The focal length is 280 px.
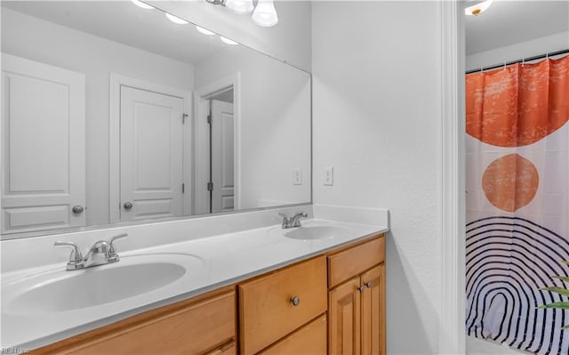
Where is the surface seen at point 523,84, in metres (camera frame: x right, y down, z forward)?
(1.69, -0.65, 2.00)

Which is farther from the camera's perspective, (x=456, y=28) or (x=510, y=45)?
(x=510, y=45)

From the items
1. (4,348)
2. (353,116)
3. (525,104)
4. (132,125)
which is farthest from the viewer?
(525,104)

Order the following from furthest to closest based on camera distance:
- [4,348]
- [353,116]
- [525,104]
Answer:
[525,104]
[353,116]
[4,348]

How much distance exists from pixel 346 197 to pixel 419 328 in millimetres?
740

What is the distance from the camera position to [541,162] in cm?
191

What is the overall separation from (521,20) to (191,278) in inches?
102

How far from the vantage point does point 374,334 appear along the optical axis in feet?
4.50

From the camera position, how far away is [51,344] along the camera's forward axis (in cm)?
49

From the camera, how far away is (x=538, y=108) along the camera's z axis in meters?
1.93

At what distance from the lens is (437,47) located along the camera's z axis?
1324 mm

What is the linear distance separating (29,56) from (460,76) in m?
1.63

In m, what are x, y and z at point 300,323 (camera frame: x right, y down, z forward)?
(0.05, 0.50, 0.96)

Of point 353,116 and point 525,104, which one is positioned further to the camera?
point 525,104

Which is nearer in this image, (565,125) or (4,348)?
(4,348)

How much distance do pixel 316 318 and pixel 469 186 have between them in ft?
5.82

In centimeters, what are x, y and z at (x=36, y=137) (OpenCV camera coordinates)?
(-77, -12, 87)

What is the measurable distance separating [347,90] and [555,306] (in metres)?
1.30

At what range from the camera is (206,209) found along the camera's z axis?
130 centimetres

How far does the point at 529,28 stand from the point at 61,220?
2932 mm

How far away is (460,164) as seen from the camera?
1287mm

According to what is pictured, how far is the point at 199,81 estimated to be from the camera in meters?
1.28

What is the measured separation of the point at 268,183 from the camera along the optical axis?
5.33 feet
